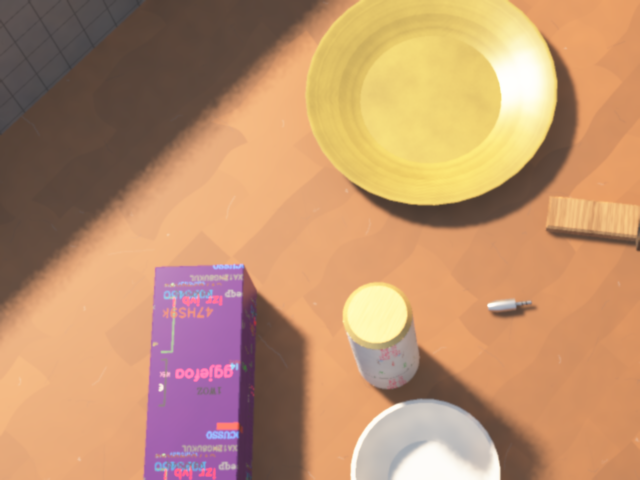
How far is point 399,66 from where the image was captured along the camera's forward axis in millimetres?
1203

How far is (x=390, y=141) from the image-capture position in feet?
3.866

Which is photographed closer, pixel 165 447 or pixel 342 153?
pixel 165 447

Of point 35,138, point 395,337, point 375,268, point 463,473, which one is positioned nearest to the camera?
point 395,337

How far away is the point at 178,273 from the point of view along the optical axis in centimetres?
108.6

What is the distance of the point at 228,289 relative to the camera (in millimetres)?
1076

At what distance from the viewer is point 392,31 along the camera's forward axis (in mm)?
1212

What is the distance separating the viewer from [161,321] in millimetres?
1073

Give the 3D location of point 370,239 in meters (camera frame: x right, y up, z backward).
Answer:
(0.045, 0.000, -1.152)

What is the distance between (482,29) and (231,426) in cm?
43.7

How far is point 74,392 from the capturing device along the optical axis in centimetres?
113.4

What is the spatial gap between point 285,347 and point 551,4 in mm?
404

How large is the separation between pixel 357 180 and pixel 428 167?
0.220ft

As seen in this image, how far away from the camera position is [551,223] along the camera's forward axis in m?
1.126

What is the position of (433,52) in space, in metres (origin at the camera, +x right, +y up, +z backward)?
(0.105, 0.173, -1.204)

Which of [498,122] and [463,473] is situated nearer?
[463,473]

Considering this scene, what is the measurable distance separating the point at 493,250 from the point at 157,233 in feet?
0.985
